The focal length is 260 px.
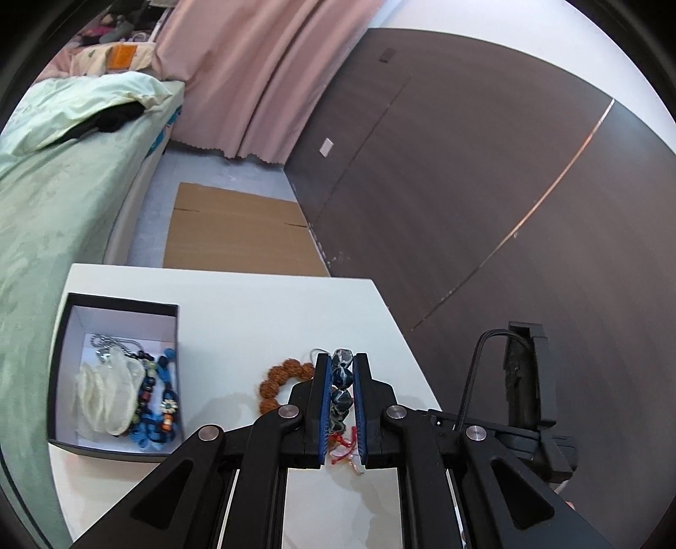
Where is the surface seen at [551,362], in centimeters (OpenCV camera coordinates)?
(15.2, 4.9, 13.8)

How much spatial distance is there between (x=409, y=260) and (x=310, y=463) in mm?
765

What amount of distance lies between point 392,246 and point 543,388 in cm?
74.1

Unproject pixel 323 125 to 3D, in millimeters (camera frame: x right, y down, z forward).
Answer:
(-92, -932, 1216)

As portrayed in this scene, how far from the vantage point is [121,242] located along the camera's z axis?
0.44 meters

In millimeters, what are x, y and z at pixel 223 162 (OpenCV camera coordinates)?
(-700, -788, 1298)

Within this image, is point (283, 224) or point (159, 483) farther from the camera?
point (283, 224)

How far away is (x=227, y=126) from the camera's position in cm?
113.3

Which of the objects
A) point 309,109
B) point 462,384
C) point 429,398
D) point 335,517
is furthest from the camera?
point 309,109

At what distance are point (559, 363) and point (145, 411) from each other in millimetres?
693

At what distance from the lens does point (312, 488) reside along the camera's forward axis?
17.8cm

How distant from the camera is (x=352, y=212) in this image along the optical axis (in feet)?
3.29

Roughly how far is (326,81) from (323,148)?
0.47m

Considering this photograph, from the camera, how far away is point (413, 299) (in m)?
0.76

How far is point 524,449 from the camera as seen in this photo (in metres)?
0.11

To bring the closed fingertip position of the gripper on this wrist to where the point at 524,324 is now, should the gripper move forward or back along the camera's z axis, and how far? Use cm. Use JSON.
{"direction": "forward", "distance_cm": 3.4}

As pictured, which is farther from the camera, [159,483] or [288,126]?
[288,126]

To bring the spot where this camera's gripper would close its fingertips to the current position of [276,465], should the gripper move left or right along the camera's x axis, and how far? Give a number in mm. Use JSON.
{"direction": "left", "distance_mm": 16}

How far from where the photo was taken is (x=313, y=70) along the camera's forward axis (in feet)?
3.36

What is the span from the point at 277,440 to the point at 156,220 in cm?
105.8

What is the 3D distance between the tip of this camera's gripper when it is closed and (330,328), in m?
0.18

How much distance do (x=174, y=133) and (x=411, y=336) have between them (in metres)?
1.55

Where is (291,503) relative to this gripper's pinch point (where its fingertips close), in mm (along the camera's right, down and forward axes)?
(-40, 137, 30)

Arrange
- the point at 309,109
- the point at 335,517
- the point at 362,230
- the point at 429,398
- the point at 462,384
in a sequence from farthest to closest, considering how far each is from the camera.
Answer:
1. the point at 309,109
2. the point at 362,230
3. the point at 462,384
4. the point at 429,398
5. the point at 335,517

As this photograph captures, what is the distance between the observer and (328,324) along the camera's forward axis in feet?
1.04

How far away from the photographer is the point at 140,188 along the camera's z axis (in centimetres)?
56.3

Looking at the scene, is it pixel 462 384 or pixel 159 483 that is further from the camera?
pixel 462 384
